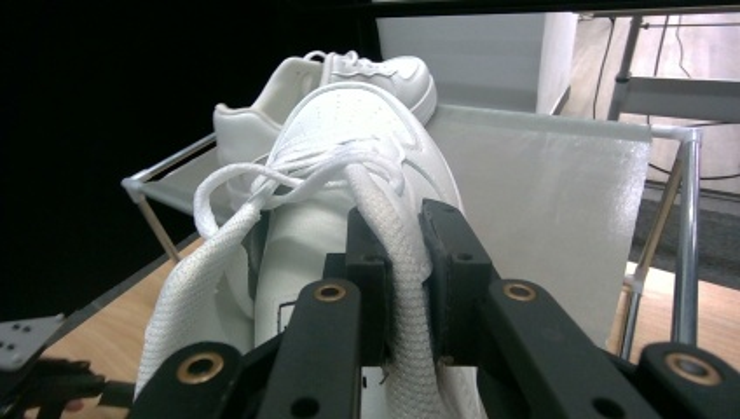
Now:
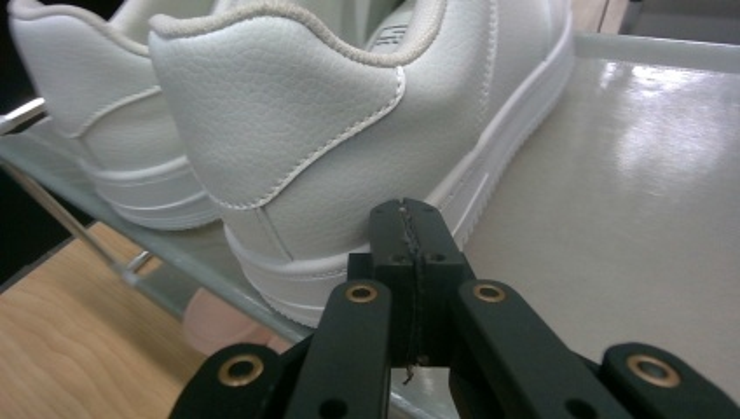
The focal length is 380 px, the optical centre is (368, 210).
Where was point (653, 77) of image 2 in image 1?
[578, 142]
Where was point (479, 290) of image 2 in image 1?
on the gripper
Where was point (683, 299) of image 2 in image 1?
[572, 257]
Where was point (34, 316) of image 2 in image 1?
[127, 325]
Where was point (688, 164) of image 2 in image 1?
[589, 191]
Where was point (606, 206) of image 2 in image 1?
[538, 214]
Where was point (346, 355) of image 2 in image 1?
on the gripper
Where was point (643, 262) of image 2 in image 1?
[554, 241]
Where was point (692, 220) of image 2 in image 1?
[585, 220]
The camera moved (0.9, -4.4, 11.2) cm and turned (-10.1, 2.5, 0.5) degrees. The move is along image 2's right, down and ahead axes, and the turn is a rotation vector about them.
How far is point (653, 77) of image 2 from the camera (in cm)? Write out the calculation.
Match in image 1: (578, 142)
Lens distortion: small
With the camera's turn undone = (578, 142) rotated by (10.1, -2.5, -0.5) degrees = (565, 70)
Disparity in x = 565 − 653 = -88 px
Pixels from centre = 565 − 368 = 197 px
Depth = (focal length × move right − pixels from centre × move ahead) ÷ disparity = (380 × 0.9 − 197 × 11.2) ÷ (-88) = (342 − 2206.4) ÷ (-88) = -1864.4 ÷ (-88) = 21.2 cm
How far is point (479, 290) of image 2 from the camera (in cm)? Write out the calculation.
Match in image 1: it moves with the camera, so can't triangulate
Depth by eye ≈ 7.3 cm
